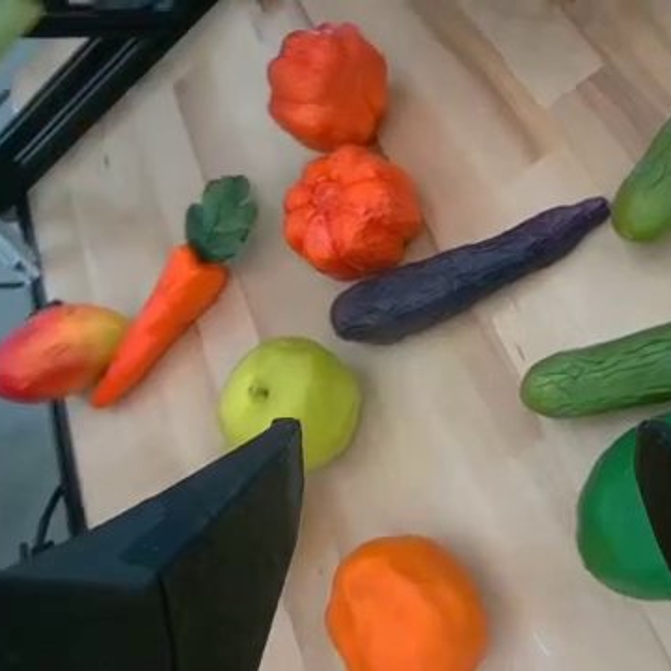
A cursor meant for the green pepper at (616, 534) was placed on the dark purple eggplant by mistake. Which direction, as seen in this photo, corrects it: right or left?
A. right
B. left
A.
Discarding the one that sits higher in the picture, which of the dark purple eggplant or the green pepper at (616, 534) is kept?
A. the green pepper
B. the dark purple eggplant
A.
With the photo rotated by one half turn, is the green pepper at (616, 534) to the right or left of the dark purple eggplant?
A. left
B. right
A.
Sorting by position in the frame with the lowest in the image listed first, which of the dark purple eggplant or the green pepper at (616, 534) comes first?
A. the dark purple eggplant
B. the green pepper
B.
